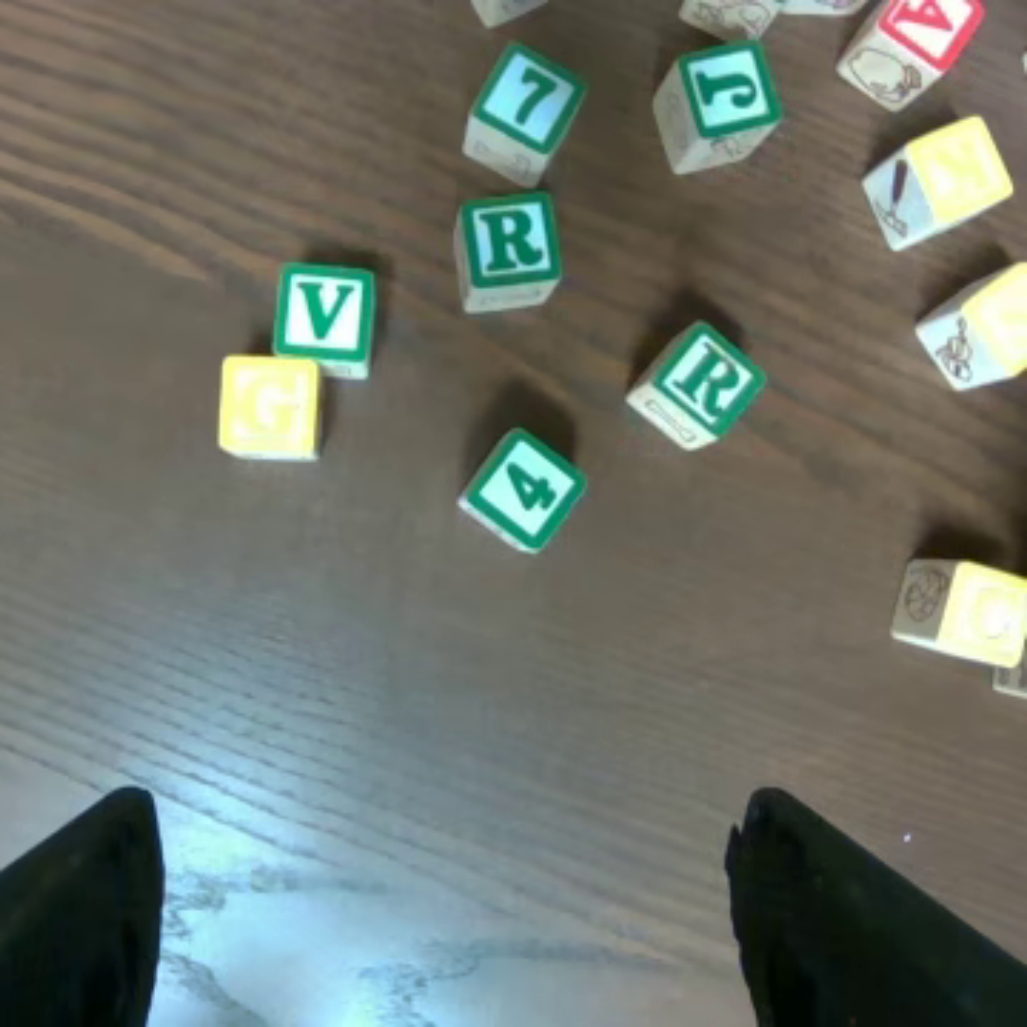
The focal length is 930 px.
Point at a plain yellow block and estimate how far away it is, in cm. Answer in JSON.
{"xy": [266, 400], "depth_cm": 29.4}
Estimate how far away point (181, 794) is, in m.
0.319
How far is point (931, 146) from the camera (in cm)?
31.0
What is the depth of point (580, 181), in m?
0.334
